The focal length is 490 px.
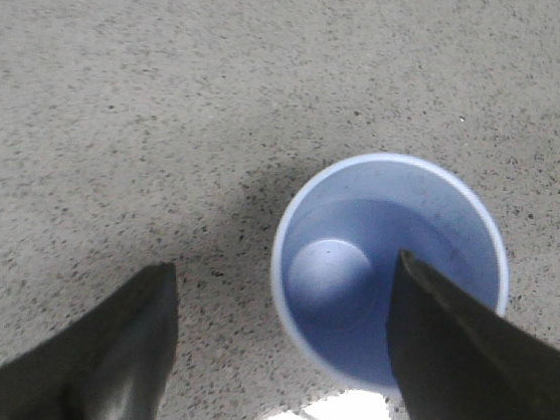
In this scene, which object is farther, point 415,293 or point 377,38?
point 377,38

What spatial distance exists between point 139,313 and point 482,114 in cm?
26.3

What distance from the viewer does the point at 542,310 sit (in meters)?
0.273

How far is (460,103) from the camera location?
0.296m

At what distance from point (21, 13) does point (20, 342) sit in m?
0.183

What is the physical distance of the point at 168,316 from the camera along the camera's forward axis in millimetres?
107

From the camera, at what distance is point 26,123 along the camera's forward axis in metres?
0.270

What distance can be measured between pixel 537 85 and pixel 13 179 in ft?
1.012

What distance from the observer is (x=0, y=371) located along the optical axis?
0.239ft

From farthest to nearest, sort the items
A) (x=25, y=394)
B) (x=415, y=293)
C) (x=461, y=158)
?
1. (x=461, y=158)
2. (x=415, y=293)
3. (x=25, y=394)

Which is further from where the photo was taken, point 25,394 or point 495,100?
point 495,100

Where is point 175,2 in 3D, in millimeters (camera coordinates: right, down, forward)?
(-63, -126, 294)

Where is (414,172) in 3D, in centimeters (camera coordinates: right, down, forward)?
(4.8, -1.4, 17.6)

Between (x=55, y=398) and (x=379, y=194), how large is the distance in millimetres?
156

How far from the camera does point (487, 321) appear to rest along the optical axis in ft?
0.283

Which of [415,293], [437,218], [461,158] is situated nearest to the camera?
[415,293]

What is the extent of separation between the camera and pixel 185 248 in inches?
10.37

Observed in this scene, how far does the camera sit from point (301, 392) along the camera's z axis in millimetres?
254

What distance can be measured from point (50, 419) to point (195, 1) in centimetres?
27.7

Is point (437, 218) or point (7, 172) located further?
point (7, 172)

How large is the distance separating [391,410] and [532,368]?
20.1 cm

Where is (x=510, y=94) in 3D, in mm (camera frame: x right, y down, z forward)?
(141, -71, 299)

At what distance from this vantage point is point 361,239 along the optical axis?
0.859ft
